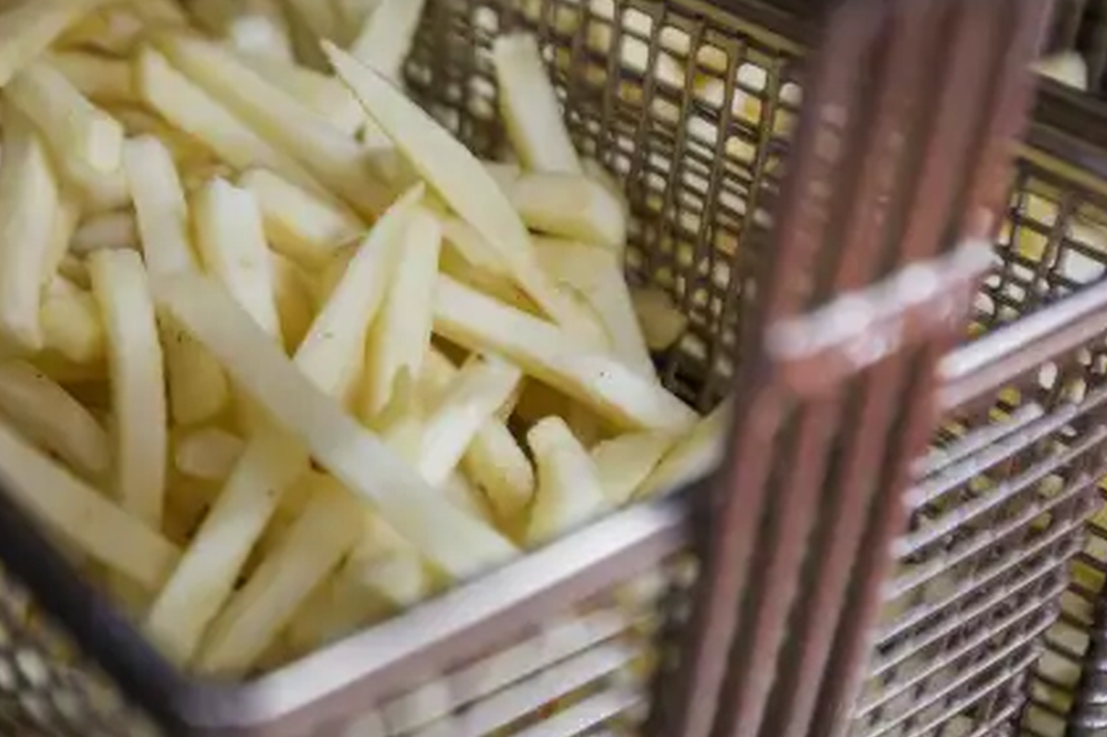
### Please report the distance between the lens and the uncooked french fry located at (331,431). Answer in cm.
40.9

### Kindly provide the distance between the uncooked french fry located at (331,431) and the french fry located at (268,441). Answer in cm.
2.1

